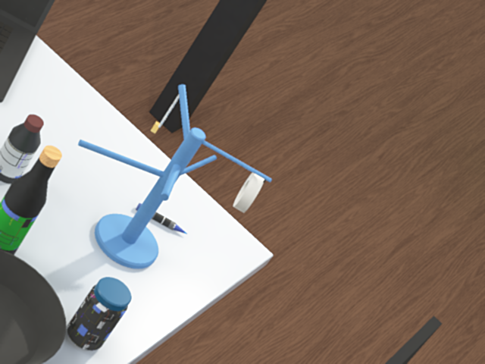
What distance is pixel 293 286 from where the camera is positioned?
4.094 metres

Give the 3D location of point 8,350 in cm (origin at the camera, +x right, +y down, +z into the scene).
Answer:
(-34.9, 25.2, 234.1)

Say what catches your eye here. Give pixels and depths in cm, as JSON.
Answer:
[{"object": "marker", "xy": [165, 221], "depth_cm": 272.3}]

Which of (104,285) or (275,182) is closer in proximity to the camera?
(104,285)

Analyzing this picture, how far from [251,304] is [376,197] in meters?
0.766

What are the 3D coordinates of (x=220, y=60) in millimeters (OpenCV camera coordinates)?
(-59, -321, 4137)

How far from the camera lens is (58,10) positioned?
14.579ft

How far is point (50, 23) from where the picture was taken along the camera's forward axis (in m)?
4.380

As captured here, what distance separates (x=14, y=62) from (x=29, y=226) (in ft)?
1.656

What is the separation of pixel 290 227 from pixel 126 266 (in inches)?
66.69

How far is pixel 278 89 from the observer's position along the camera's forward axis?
4.723 m

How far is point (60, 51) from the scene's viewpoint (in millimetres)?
4308

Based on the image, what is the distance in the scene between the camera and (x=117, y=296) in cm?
237.4

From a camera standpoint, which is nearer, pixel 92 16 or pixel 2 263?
pixel 2 263

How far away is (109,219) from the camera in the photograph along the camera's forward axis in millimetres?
2650

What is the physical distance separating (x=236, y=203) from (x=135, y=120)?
181.2 cm

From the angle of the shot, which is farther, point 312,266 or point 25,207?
point 312,266

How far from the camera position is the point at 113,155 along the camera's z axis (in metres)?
2.507
